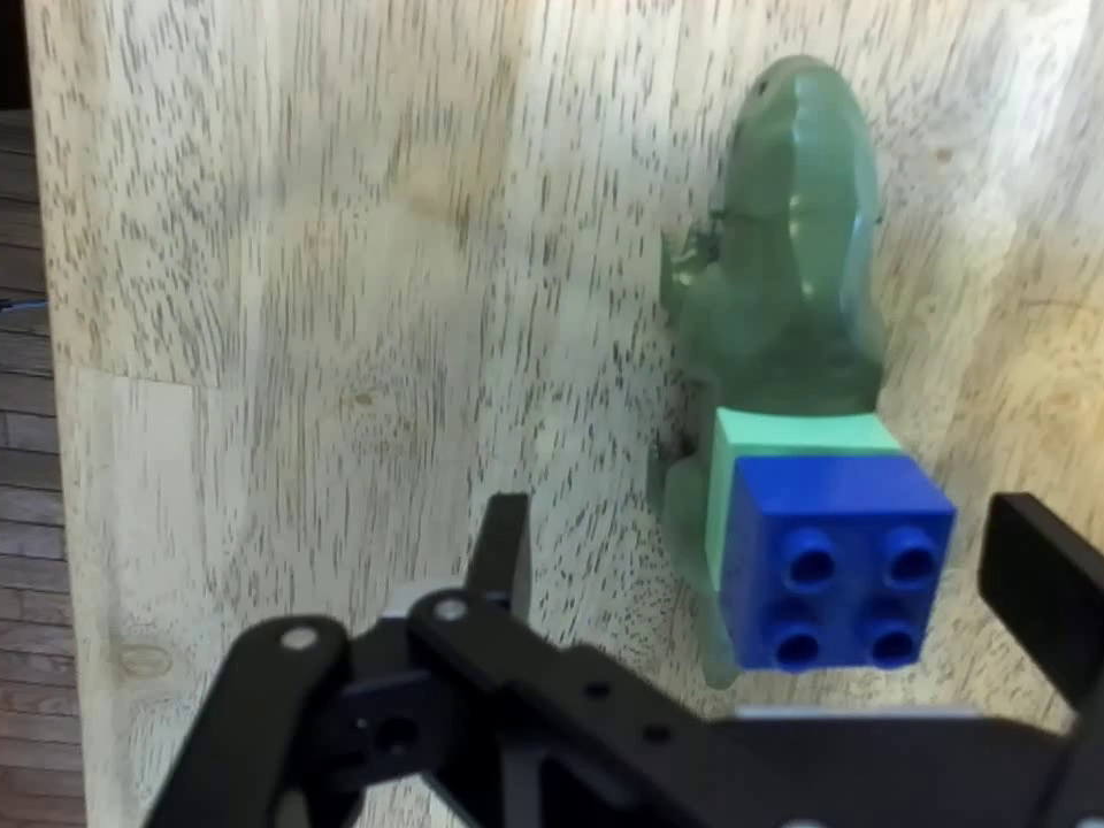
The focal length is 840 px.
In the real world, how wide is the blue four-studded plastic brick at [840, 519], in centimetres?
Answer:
The blue four-studded plastic brick at [840, 519]: about 3.6 cm.
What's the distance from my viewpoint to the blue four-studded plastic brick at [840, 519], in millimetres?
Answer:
Roughly 132 mm from the viewpoint.
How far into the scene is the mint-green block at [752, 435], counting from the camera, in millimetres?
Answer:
It's about 157 mm away.
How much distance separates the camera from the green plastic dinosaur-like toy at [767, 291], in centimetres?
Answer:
The green plastic dinosaur-like toy at [767, 291] sits about 16.4 cm away.
